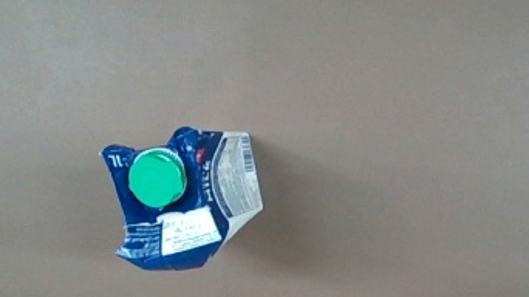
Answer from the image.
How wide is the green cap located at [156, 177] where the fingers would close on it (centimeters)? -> 3.4 cm
